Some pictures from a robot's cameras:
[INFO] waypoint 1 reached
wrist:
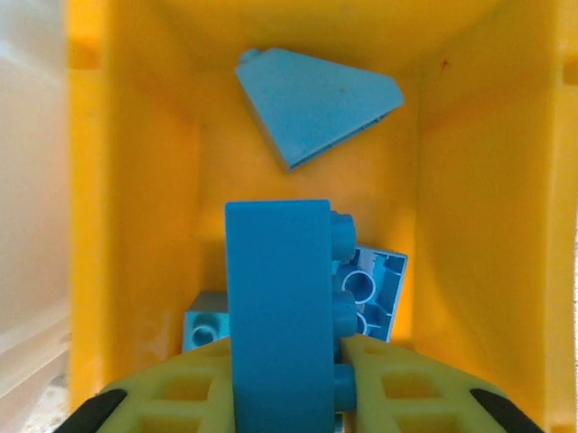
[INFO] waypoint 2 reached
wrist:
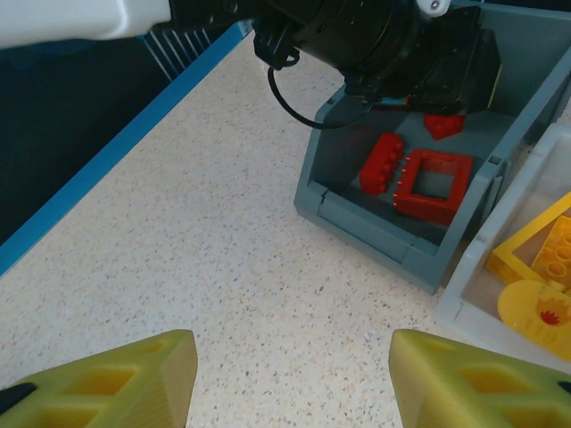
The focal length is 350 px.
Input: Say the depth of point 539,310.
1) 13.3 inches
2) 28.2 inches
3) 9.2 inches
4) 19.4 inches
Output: 3)
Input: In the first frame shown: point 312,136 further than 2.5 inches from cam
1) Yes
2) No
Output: 1)
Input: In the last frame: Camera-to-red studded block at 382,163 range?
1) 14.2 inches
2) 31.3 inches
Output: 1)
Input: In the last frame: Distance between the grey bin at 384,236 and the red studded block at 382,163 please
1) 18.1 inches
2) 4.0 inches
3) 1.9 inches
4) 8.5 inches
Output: 2)
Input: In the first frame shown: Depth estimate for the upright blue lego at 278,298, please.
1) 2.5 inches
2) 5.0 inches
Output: 1)
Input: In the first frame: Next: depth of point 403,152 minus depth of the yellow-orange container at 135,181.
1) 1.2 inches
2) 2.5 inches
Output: 2)
